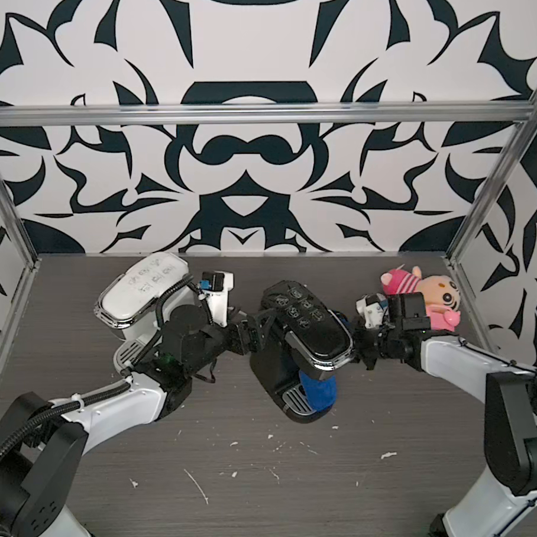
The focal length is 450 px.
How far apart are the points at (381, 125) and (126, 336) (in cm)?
71.3
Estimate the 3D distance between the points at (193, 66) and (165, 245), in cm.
48.5
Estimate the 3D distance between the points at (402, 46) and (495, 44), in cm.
17.6
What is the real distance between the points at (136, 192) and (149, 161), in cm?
9.7
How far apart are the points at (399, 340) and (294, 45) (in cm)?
58.4
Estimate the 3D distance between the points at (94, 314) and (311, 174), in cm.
61.4
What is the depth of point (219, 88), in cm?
91.5
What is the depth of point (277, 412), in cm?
94.2
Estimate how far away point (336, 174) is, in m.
1.090
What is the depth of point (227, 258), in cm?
124.2
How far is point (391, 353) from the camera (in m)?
0.816
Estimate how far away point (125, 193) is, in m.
1.108
